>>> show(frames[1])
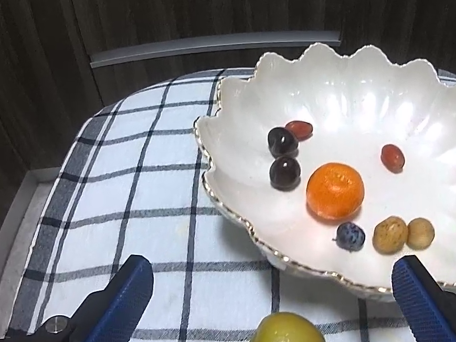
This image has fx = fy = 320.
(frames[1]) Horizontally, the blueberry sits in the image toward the right.
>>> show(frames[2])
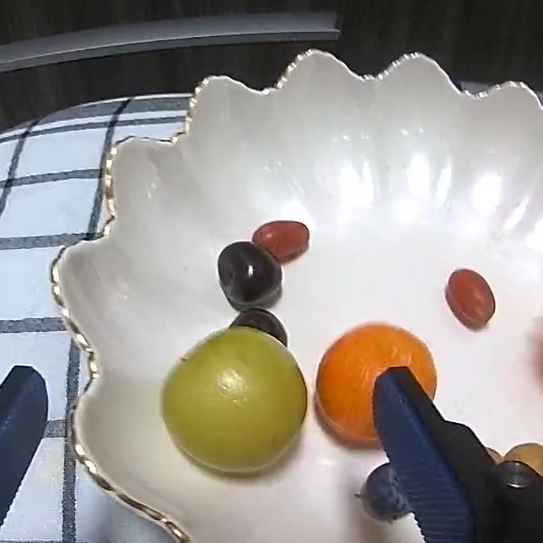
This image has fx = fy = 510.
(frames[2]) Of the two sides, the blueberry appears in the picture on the right.
